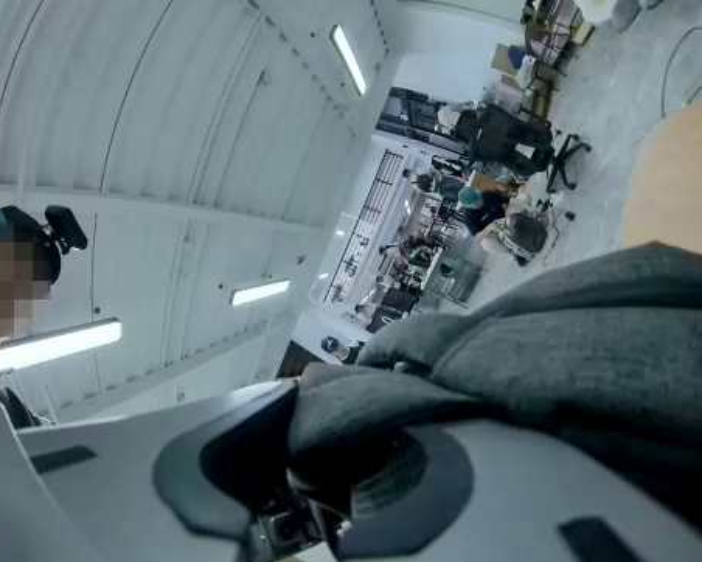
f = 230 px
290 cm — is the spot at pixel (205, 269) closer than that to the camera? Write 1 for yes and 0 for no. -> 1
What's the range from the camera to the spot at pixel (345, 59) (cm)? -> Roughly 197.4 cm.
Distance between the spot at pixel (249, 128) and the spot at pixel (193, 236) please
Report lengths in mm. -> Looks like 1121 mm.
